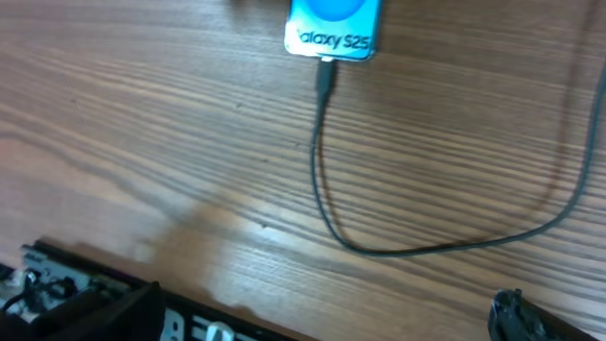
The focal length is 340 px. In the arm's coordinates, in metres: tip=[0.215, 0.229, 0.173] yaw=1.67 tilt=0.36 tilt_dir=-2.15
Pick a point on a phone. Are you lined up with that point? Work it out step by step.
Phone: pixel (332, 25)
Going straight down, the gripper lands at: (394, 179)
Error right in the image: about -0.049 m
Error up in the image: about 0.114 m
Image right, in the arm's axes = (cos(yaw), sin(yaw)) = (cos(1.67), sin(1.67)) = (-0.099, 0.995)
Image up, in the arm's axes = (-sin(yaw), cos(yaw)) = (-0.995, -0.099)
Move = error right * image right + error up * image up = -0.049 * (-0.099, 0.995) + 0.114 * (-0.995, -0.099) = (-0.109, -0.060) m
New position = tip + move = (0.215, 0.229) + (-0.109, -0.060) = (0.106, 0.169) m
Length of the move = sqrt((-0.109)^2 + (-0.060)^2) = 0.124 m
Lined up (within 0.02 m)? 0.124 >= 0.02, so no
